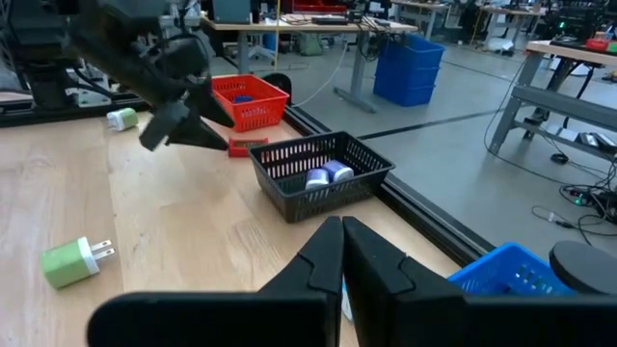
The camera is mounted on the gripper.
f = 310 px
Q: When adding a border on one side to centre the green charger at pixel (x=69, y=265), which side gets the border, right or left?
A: Left.
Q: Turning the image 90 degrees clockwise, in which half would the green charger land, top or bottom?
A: Top.
